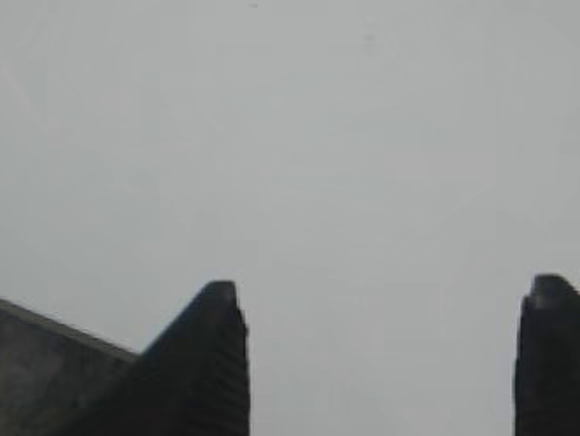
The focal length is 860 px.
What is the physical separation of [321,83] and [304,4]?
0.182 feet

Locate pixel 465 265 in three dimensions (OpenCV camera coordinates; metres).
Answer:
(0.074, 0.020, 0.365)

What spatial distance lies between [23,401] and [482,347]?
3.158 ft

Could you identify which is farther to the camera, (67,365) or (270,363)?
(67,365)

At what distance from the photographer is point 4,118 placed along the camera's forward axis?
43.1 centimetres

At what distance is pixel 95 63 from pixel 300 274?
0.529 feet

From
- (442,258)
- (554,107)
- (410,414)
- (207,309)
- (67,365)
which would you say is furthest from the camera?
(67,365)

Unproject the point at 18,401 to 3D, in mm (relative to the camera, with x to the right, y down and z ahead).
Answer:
(-345, 232, 1196)

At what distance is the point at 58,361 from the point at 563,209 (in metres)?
0.97

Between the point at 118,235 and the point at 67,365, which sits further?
the point at 67,365

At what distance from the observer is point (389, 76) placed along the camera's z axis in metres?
0.42

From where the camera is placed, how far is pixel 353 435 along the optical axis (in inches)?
13.22

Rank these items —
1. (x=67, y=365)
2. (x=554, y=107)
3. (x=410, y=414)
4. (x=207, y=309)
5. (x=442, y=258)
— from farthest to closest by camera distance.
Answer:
1. (x=67, y=365)
2. (x=554, y=107)
3. (x=442, y=258)
4. (x=410, y=414)
5. (x=207, y=309)

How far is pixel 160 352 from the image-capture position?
0.10 m

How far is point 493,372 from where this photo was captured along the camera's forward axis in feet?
1.12

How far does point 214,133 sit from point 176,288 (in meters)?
0.08

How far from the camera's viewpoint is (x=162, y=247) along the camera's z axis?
38.5cm

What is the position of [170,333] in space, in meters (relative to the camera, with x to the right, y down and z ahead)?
(-0.013, 0.013, 0.104)

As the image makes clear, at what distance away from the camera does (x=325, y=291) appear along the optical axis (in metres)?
0.37

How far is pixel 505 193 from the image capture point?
1.246ft

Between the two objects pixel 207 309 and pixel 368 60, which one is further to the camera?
pixel 368 60

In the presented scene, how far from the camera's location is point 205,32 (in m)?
0.45

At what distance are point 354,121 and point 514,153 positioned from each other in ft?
0.25
